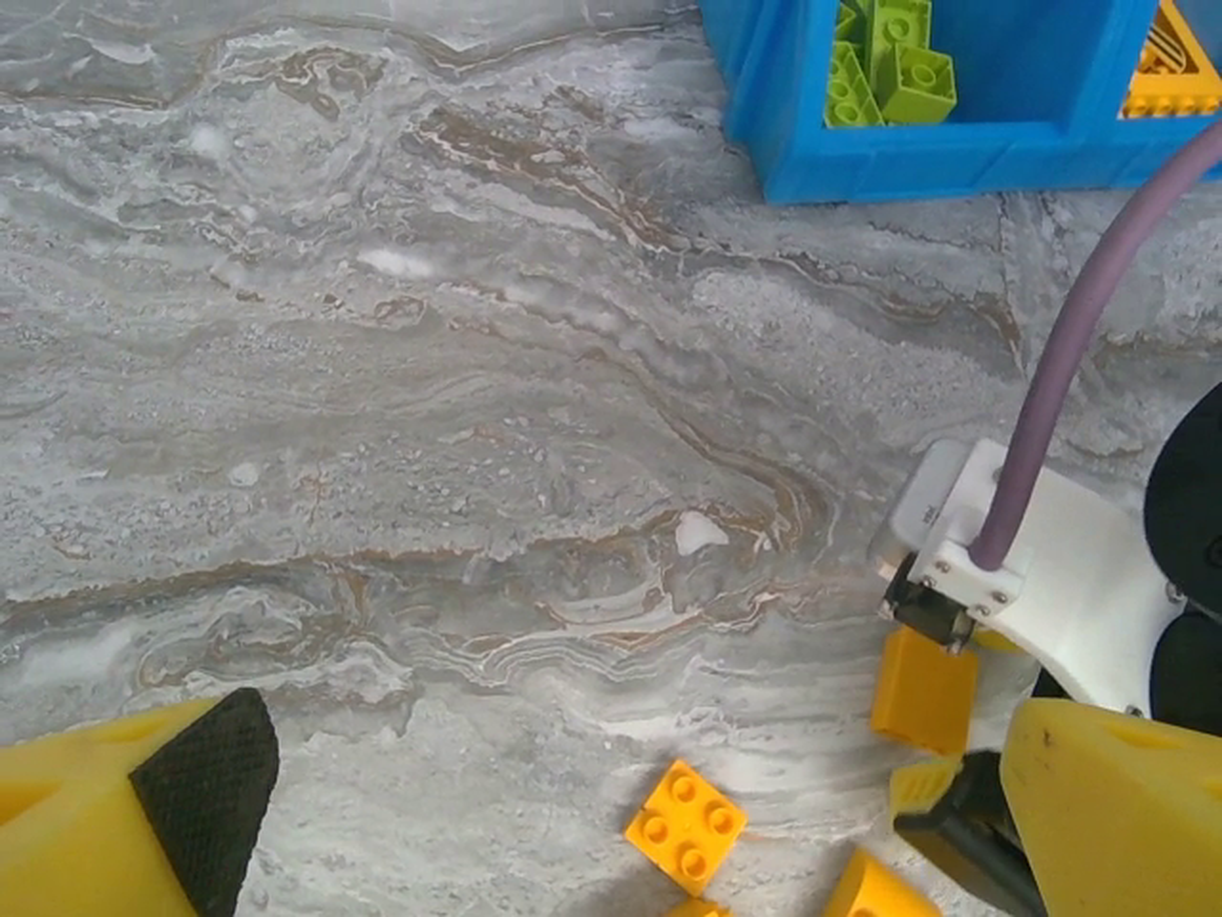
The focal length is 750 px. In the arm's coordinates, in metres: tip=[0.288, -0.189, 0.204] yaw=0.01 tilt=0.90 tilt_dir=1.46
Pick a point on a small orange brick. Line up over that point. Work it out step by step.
Small orange brick: at (684, 826)
Where the gripper would land: (548, 790)
Gap right in the image ≈ 0.046 m
Gap up in the image ≈ -0.011 m
Image right, in the arm's axes = (cos(yaw), sin(yaw)) = (cos(0.01), sin(0.01)) = (1.000, 0.010)
Image up, in the arm's axes = (-sin(yaw), cos(yaw)) = (-0.010, 1.000)
Move = gap right * image right + gap up * image up = 0.046 * (1.000, 0.010) + (-0.011) * (-0.010, 1.000) = (0.046, -0.011) m
Goal = tip + move = (0.288, -0.189) + (0.046, -0.011) = (0.334, -0.200) m
Distance to move = sqrt(0.046^2 + (-0.011)^2) = 0.047 m
Lined up before the move (within 0.02 m)? 0.047 >= 0.02, so no
